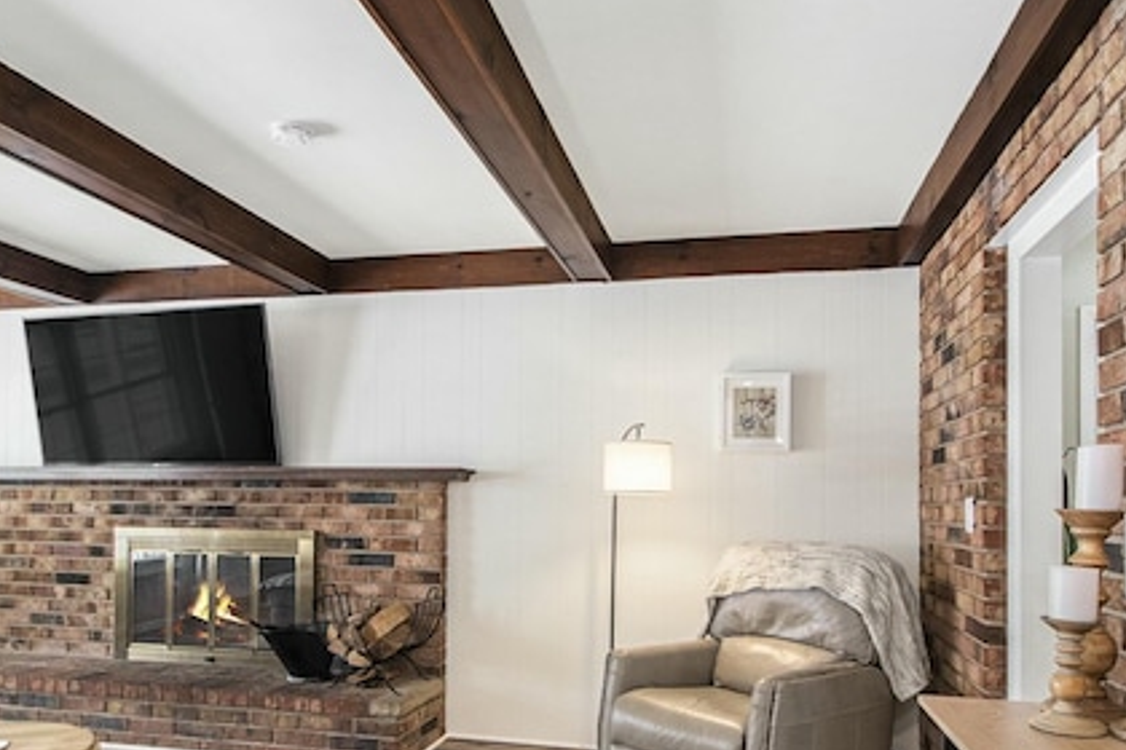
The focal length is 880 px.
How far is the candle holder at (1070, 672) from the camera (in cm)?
163.1
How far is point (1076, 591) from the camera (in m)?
1.643
